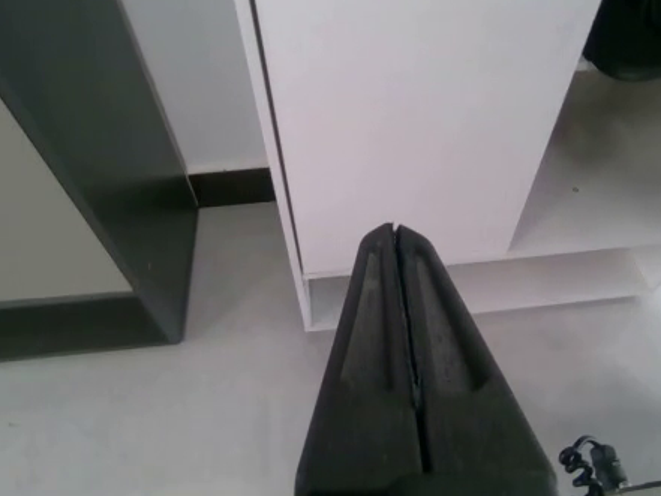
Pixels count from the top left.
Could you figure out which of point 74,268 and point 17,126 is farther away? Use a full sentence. Of the pair point 74,268 and point 17,126, the one farther out is point 74,268.
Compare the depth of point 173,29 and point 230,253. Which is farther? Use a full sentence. Between point 173,29 and point 230,253, the one lying at greater depth is point 230,253.
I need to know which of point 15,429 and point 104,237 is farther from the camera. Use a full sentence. Of point 15,429 and point 104,237, the more distant from the viewpoint is point 15,429.
